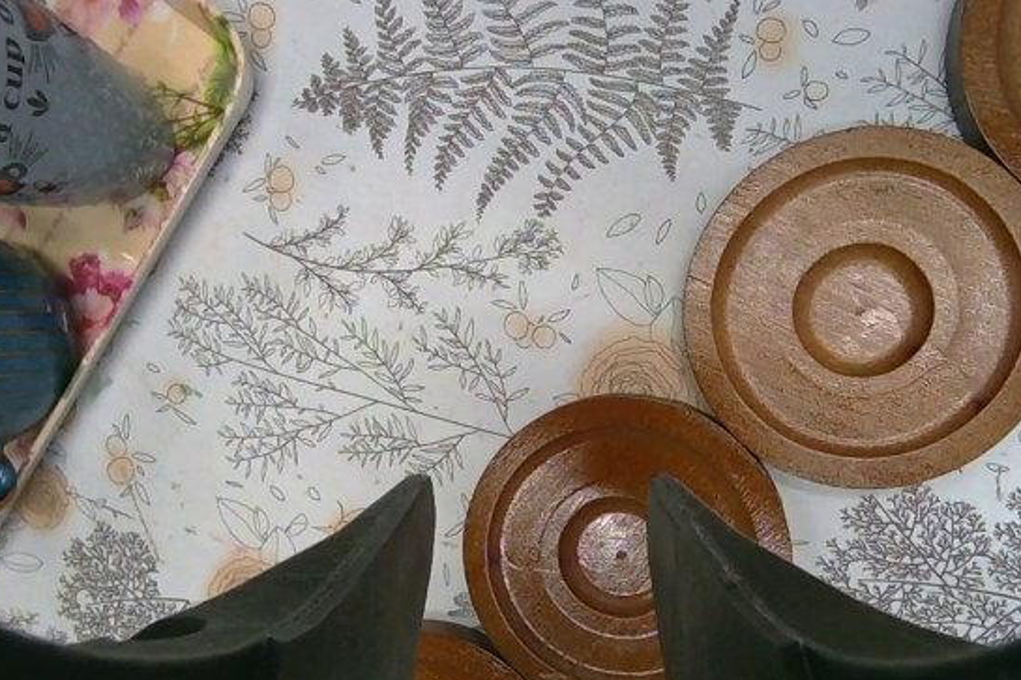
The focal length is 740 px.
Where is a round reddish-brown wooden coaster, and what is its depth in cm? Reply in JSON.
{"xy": [555, 519], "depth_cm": 25.0}
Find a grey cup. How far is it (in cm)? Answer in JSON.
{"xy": [51, 126], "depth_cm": 21.3}
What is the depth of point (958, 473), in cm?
23.0
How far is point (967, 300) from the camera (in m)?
0.217
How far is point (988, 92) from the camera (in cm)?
21.0
